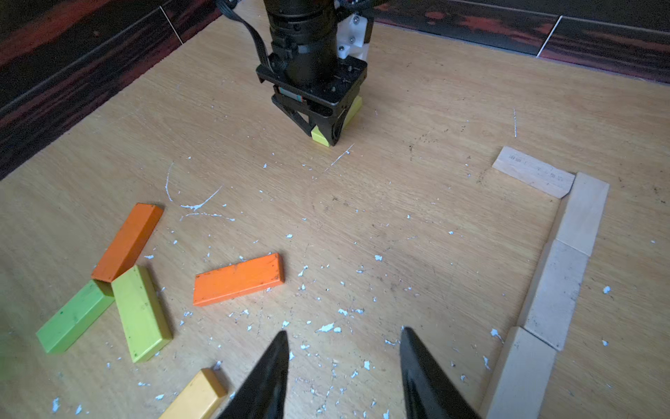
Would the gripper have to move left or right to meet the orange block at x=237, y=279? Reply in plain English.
Looks like left.
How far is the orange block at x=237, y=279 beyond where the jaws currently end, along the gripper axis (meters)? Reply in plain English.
Around 0.120 metres to go.
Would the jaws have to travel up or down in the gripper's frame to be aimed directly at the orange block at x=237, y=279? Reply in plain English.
Move the gripper down.
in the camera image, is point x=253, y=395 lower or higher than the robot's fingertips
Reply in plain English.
Point x=253, y=395 is lower in the camera image.
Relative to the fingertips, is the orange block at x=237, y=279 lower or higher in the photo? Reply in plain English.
In the photo, the orange block at x=237, y=279 appears higher than the fingertips.
